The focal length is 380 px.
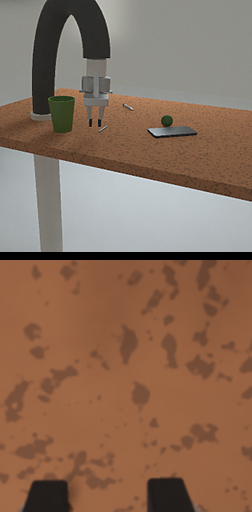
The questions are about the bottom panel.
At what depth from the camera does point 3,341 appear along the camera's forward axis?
10.5cm

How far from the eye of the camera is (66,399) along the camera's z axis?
0.363 feet

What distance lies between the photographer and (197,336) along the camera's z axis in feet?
0.357

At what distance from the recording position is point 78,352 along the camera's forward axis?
107mm

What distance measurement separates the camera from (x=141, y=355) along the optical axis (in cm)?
10.9

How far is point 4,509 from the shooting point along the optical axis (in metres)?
0.119

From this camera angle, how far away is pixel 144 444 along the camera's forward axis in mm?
117

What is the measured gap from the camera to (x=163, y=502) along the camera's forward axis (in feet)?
0.260
